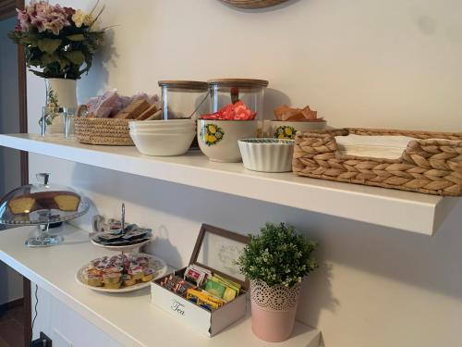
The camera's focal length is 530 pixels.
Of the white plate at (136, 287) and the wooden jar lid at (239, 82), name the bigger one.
the white plate

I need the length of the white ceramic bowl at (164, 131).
0.5 feet

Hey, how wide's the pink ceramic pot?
0.4 feet

